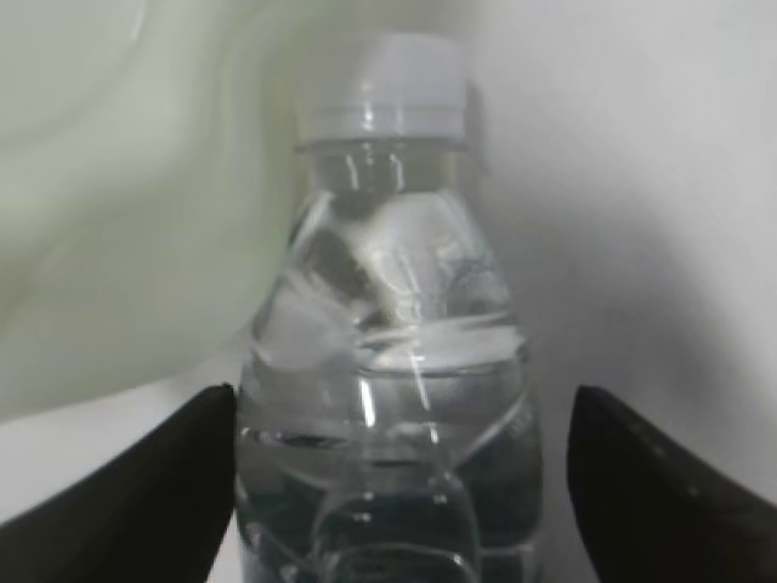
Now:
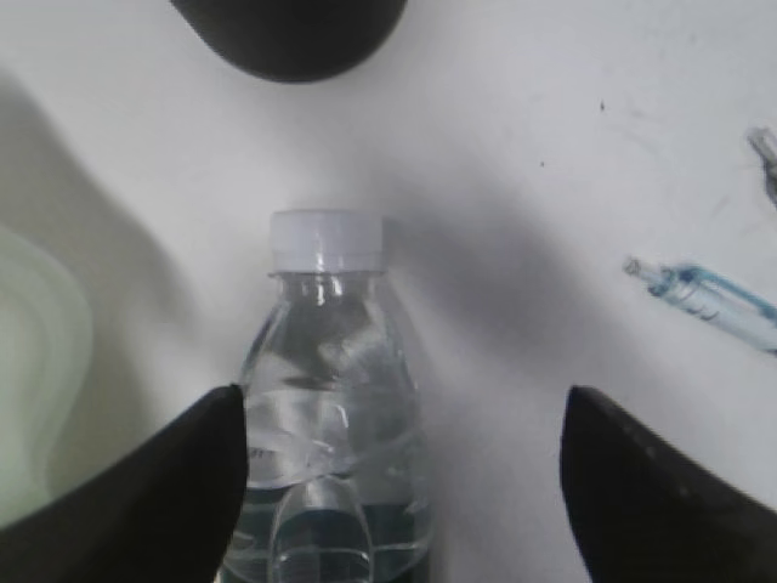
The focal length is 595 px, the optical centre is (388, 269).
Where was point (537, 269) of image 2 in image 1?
out of view
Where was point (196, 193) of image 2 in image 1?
out of view
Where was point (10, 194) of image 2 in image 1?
out of view
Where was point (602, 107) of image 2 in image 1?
out of view
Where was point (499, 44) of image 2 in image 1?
out of view
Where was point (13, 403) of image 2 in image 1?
out of view
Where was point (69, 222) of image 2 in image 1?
out of view
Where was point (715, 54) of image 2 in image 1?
out of view
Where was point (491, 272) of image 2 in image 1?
out of view
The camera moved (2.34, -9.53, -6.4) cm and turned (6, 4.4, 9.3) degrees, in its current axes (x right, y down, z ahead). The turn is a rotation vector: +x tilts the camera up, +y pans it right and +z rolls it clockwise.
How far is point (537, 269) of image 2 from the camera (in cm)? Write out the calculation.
Match in image 1: out of view, so can't triangulate
Estimated depth: about 20.3 cm
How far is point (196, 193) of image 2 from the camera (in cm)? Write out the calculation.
Match in image 1: out of view, so can't triangulate
Estimated depth: about 19.7 cm
